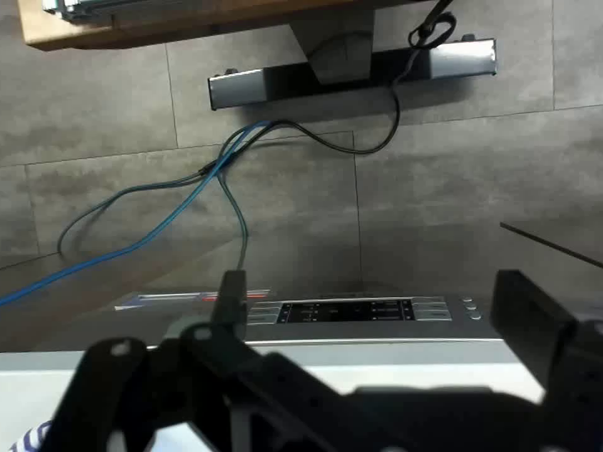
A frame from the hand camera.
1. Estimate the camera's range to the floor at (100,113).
122.7 cm
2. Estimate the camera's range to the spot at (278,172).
118.3 cm
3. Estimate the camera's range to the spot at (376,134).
113.8 cm
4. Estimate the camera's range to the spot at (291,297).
49.6 cm
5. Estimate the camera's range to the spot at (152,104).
120.5 cm
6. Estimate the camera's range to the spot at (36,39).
42.5 cm
